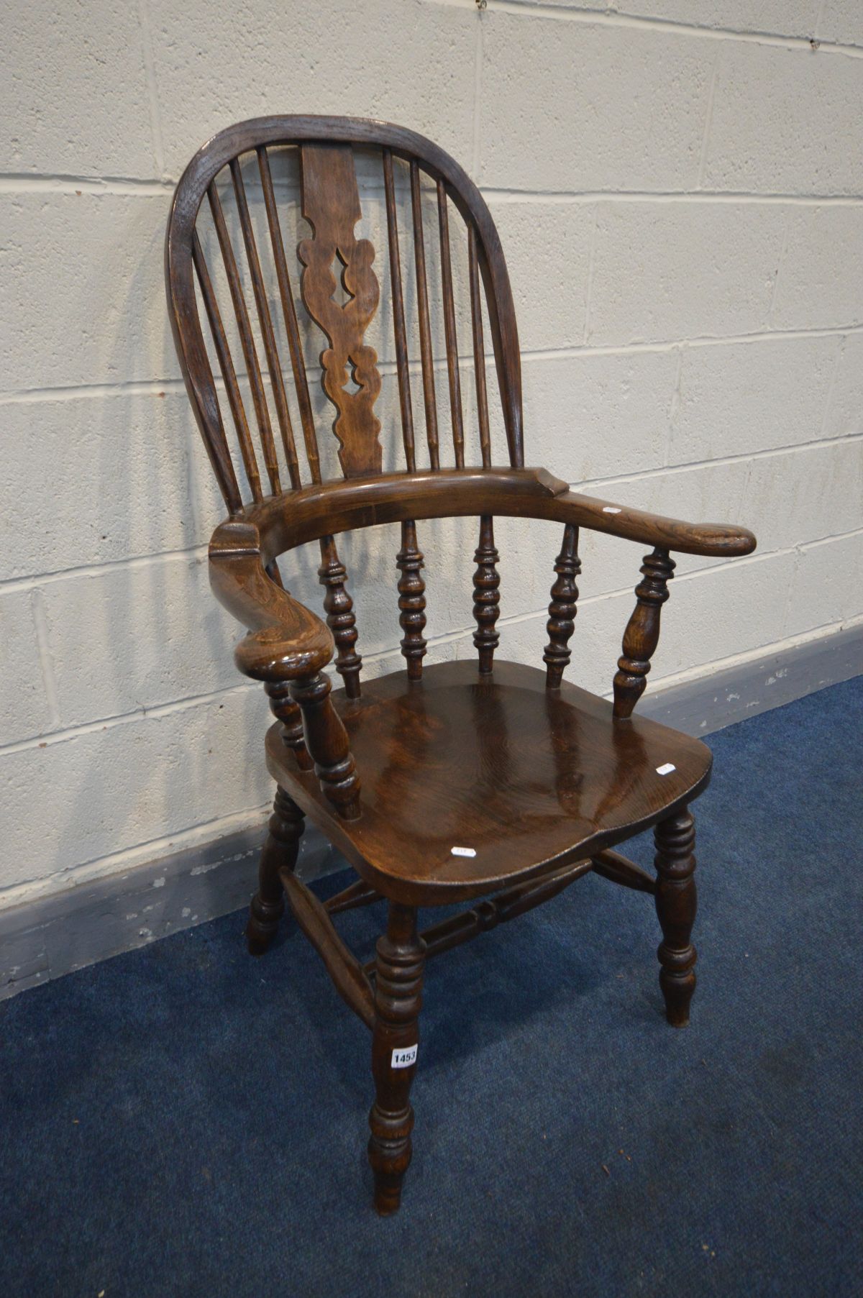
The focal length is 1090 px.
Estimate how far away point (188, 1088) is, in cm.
135.5
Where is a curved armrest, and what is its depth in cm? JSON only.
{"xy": [477, 500], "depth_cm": 139.4}
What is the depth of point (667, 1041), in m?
1.412
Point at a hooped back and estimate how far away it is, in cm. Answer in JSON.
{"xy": [332, 300], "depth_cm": 131.9}
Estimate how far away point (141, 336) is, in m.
1.305
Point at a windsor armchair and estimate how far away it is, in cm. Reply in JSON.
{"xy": [423, 725], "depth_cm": 134.8}
